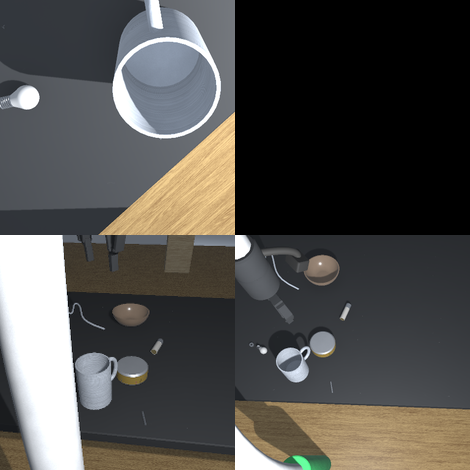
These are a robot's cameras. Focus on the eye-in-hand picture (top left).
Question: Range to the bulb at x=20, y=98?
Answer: 41.4 centimeters

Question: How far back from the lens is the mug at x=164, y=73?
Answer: 41.6 centimeters

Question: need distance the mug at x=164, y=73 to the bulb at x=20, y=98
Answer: 13.7 centimeters

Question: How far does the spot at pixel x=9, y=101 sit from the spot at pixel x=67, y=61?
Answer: 6.6 centimeters

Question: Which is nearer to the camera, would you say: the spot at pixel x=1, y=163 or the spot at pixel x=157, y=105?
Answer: The spot at pixel x=157, y=105

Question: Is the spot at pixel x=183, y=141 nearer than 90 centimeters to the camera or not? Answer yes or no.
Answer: Yes

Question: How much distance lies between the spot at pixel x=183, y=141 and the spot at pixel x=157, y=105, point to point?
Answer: 8.5 centimeters

